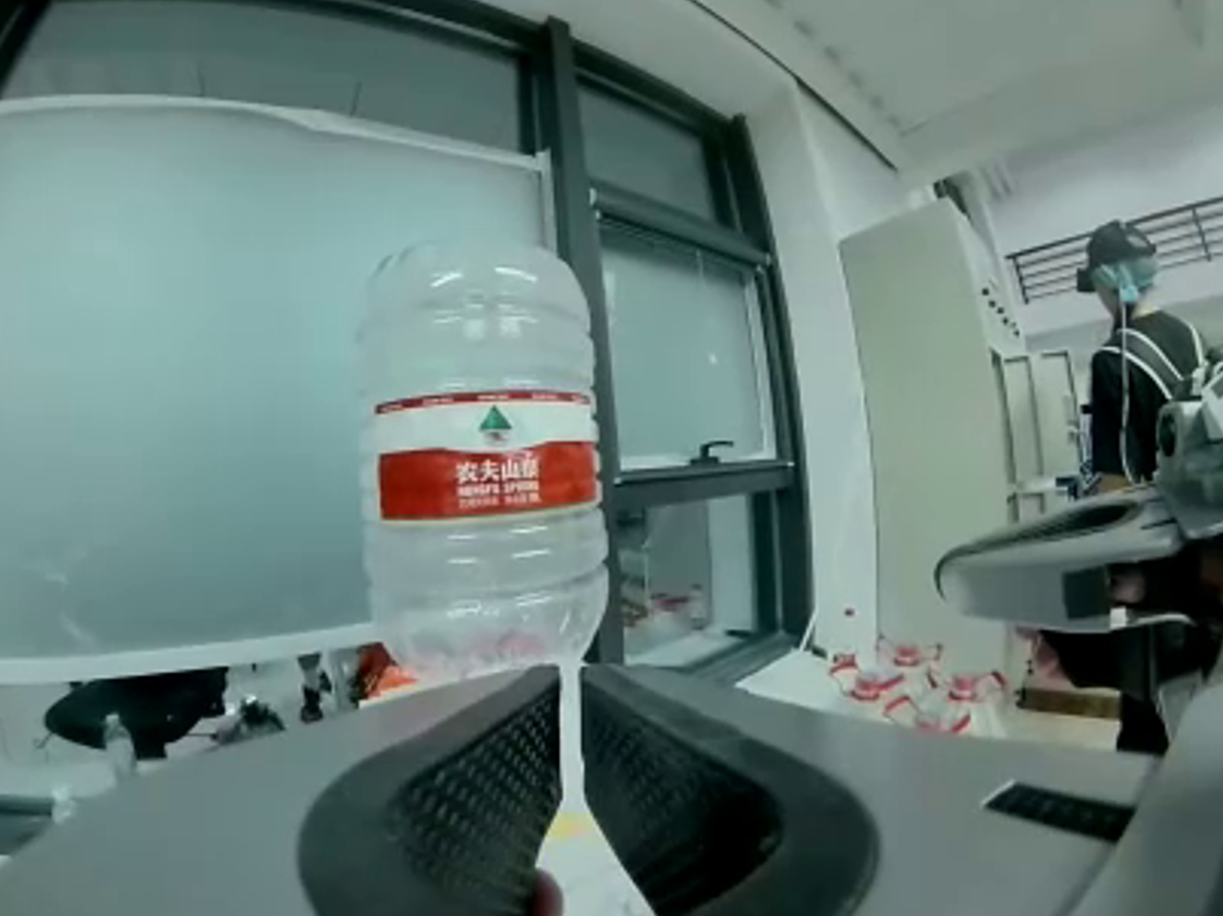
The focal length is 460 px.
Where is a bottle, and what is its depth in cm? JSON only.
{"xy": [479, 467], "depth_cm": 35.3}
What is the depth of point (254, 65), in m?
0.86
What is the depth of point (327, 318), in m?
0.89
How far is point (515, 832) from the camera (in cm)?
8.2
